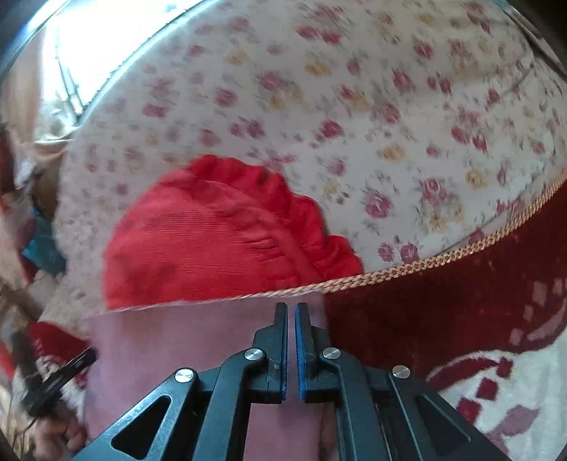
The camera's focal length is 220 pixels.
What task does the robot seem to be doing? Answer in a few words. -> Probably arranging cushions on a seat
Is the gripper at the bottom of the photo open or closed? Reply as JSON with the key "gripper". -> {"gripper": "closed"}
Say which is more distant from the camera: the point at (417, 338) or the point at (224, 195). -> the point at (224, 195)
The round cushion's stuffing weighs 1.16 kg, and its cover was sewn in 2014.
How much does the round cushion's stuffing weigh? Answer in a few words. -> 1.16 kg
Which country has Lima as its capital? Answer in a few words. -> Peru
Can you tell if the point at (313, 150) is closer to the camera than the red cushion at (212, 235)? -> no
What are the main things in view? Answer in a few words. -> Floral upholstery, ruffled red cushion, patchwork fabric with cord trim, black gripper
